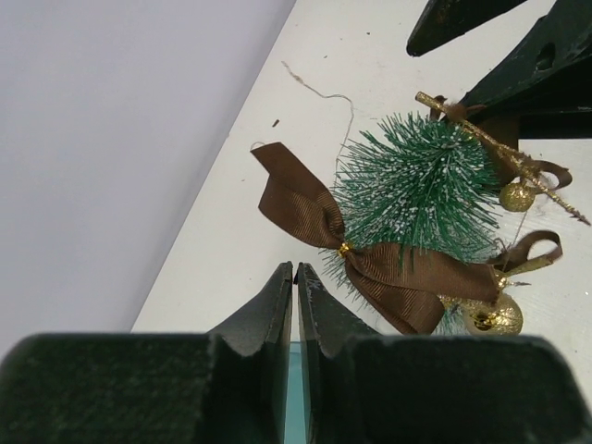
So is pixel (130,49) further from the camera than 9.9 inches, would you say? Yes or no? yes
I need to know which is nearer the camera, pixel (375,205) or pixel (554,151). pixel (375,205)
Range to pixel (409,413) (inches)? 1.2
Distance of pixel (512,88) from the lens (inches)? 5.5
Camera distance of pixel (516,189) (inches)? 6.5
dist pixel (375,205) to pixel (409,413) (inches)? 6.1
